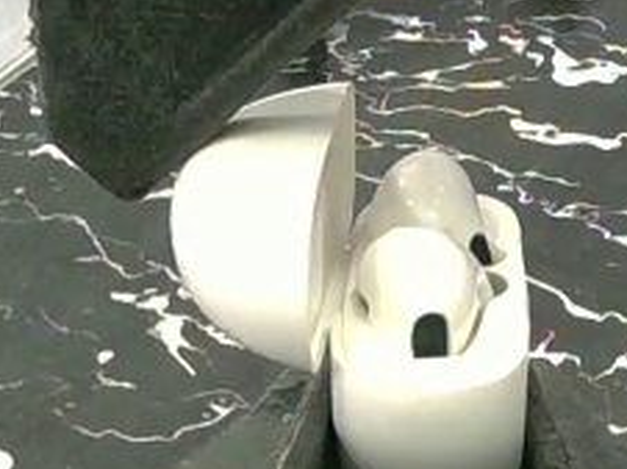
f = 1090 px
Estimate the whitish earbud at x=420, y=281's real width, not how big it looks in the image.
=> 1.5 centimetres.
Determine the distance from the charging case at x=264, y=223 to the whitish earbud at x=420, y=281.
=> 1.6 centimetres.
